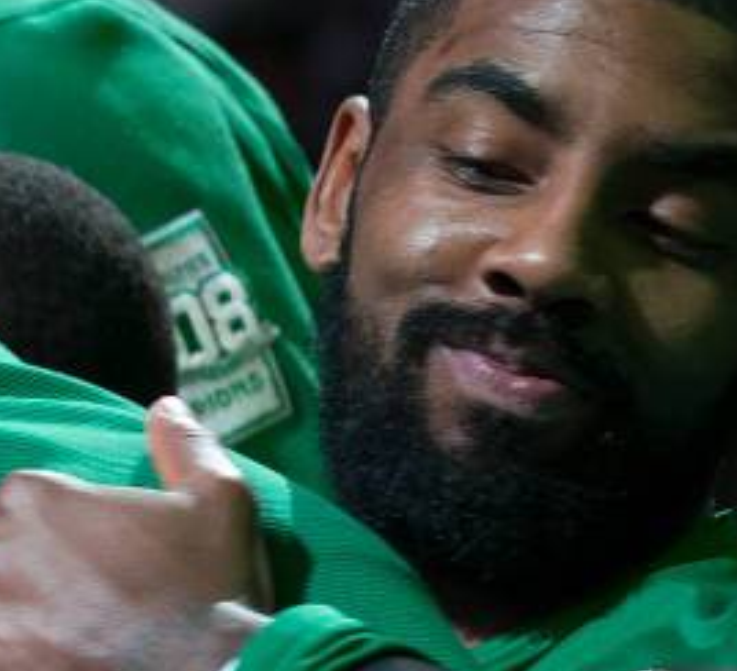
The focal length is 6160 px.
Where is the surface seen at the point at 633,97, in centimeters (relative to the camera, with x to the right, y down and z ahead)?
(15, -13, 343)

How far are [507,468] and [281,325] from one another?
138 cm

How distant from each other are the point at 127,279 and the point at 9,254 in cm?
14

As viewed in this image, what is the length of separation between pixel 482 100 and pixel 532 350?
7.3 inches

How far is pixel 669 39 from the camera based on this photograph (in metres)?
3.46

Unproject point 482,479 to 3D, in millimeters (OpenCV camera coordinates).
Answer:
(65, 82, 3510)

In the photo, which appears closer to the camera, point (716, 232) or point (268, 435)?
point (716, 232)

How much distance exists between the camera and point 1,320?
363cm

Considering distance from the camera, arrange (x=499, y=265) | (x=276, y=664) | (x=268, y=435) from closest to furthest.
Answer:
(x=276, y=664) → (x=499, y=265) → (x=268, y=435)

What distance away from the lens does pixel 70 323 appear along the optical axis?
3670mm

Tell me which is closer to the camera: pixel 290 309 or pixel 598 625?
pixel 598 625

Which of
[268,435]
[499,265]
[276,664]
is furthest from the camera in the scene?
[268,435]

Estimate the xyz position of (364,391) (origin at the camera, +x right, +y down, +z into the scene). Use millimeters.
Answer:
(-2, 33, 3659)

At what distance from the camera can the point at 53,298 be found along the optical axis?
3663 millimetres

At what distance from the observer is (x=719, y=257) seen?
3520 millimetres

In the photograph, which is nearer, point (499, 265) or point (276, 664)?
point (276, 664)

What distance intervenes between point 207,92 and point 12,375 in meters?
1.83

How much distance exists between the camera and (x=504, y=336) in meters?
3.45

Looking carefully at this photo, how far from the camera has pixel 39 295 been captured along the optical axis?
3.65 metres

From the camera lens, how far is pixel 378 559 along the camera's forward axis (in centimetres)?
314

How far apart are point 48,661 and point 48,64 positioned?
6.10 ft

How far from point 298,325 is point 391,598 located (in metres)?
1.81

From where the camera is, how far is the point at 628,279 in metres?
3.45
